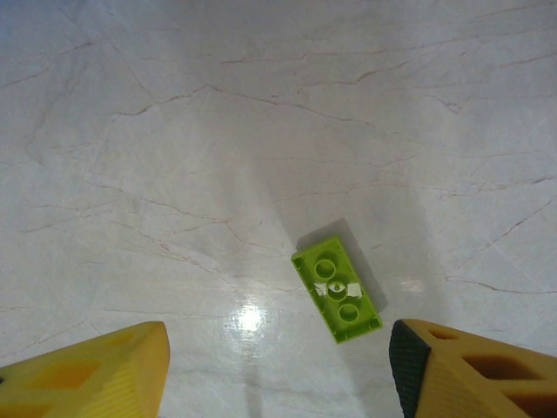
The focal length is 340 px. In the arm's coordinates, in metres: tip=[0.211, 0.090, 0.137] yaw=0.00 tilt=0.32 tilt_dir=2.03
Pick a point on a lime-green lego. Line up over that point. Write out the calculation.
Lime-green lego: pixel (324, 266)
Spot straight below the gripper: (308, 232)
Offset right in the image ≈ 0.011 m
Offset up in the image ≈ -0.020 m
Image right, in the arm's axes = (cos(yaw), sin(yaw)) = (cos(0.00), sin(0.00)) = (1.000, 0.000)
Image up, in the arm's axes = (-sin(yaw), cos(yaw)) = (0.000, 1.000)
Move = offset right × image right + offset up × image up = 0.011 × (1.000, 0.000) + (-0.020) × (0.000, 1.000) = (0.011, -0.020) m
Goal = tip + move = (0.211, 0.090) + (0.011, -0.020) = (0.222, 0.070) m
Length of the move = √(0.011² + (-0.020)²) = 0.023 m
Lined up already (within 0.02 m)? 0.023 ≥ 0.02, so no
